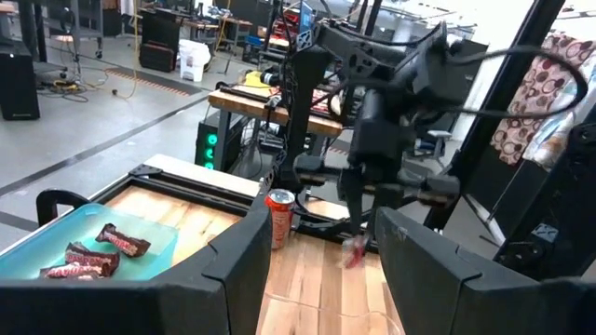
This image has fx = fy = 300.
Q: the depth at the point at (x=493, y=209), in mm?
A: approx. 3020 mm
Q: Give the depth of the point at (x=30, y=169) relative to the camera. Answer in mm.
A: approx. 2111 mm
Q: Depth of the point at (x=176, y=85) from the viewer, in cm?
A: approx. 478.6 cm
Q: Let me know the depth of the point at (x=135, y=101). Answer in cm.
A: approx. 380.9 cm
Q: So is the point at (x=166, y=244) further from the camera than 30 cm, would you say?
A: yes
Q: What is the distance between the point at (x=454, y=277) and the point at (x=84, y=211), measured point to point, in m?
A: approx. 0.653 m
